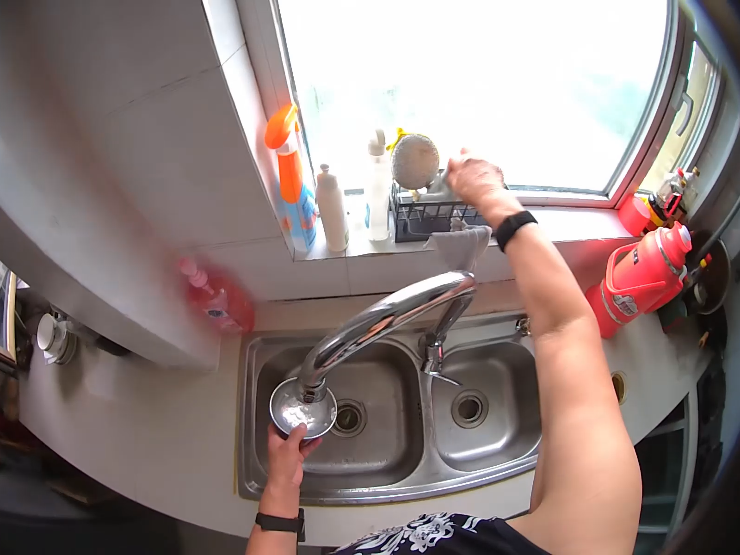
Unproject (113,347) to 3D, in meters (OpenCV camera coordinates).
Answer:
(-0.719, 0.214, 0.546)

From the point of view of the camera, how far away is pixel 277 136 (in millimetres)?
333

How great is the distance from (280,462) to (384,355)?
0.47m

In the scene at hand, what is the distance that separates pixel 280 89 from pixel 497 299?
0.66 meters

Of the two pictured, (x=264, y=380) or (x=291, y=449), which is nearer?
(x=291, y=449)

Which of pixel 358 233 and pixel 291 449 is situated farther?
pixel 358 233

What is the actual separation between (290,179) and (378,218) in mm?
167

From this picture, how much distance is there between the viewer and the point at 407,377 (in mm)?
721

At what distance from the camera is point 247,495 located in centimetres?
43.5

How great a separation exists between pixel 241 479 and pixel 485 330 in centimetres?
68.9

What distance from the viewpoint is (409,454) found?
62.3 centimetres

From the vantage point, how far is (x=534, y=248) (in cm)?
29.3

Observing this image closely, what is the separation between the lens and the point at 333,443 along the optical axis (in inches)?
26.97

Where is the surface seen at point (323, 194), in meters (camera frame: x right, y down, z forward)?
(-0.072, -0.133, 0.437)

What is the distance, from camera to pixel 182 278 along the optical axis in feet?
1.56

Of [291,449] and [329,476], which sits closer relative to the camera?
[291,449]

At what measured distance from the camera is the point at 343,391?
763mm

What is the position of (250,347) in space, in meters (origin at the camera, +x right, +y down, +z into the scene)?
(-0.279, 0.167, 0.617)

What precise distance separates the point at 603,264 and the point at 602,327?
0.20 m

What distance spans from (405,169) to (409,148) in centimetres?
4.0

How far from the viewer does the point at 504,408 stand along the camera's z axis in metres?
0.70
